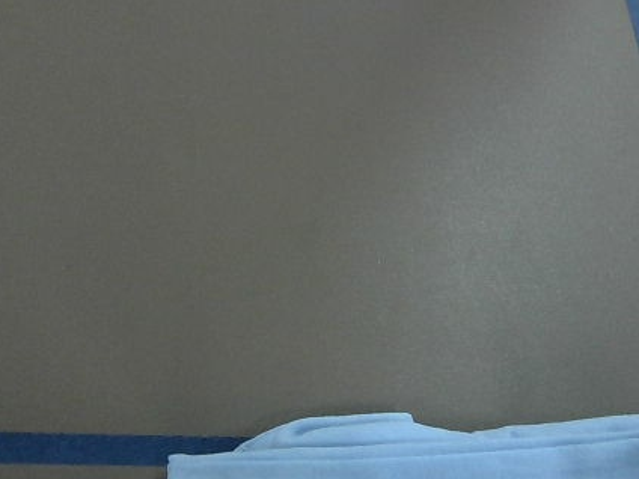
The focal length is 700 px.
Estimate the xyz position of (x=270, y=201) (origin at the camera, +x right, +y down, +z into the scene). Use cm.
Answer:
(-2.0, -1.6, 28.7)

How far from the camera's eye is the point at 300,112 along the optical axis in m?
0.310

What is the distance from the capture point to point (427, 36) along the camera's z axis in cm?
34.2

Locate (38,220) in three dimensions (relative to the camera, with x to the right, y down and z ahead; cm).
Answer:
(-10.5, -0.7, 26.9)

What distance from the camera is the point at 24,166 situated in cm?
27.9

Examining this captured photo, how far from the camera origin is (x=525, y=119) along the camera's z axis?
326mm

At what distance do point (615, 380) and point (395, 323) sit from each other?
3.55 inches

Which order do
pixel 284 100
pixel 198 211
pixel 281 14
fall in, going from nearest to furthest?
1. pixel 198 211
2. pixel 284 100
3. pixel 281 14

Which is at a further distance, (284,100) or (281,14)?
(281,14)

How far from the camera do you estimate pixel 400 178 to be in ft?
0.986

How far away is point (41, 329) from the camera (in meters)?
0.249

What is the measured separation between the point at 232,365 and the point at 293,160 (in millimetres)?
93

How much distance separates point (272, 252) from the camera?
0.903ft

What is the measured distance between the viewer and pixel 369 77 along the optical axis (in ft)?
1.067

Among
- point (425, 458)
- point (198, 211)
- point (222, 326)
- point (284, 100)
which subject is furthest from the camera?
point (284, 100)

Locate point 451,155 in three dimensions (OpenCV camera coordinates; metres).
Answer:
(0.059, -0.037, 0.310)

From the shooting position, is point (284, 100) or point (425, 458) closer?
point (425, 458)

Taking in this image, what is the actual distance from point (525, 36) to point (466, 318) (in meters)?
0.161

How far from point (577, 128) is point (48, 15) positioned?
9.64 inches

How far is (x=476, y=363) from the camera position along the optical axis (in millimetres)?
264

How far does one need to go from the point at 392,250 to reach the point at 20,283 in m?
0.140

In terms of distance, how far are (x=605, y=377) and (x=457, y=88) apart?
0.482 ft

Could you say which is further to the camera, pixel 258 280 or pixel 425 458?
pixel 258 280
